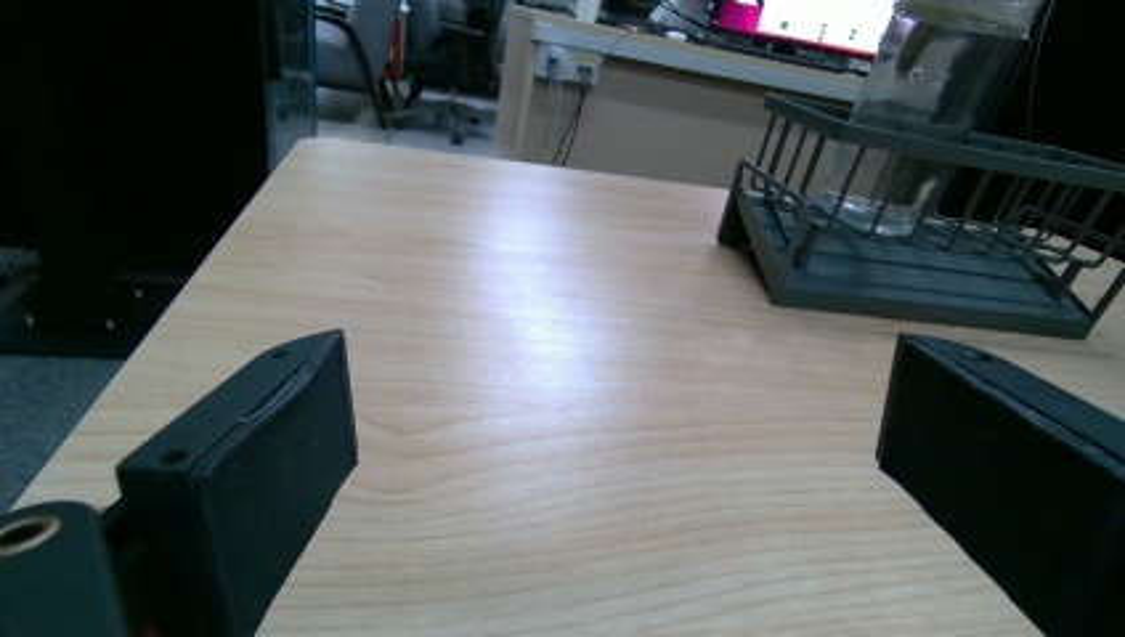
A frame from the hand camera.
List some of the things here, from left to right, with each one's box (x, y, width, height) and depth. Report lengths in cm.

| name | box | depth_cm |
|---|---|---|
| wooden desk | [21, 141, 1104, 493] | 21.4 |
| office chair | [316, 0, 85, 130] | 281.8 |
| office chair | [403, 0, 104, 146] | 306.9 |
| white power socket | [536, 45, 66, 40] | 151.0 |
| clear glass jar | [817, 0, 223, 236] | 29.1 |

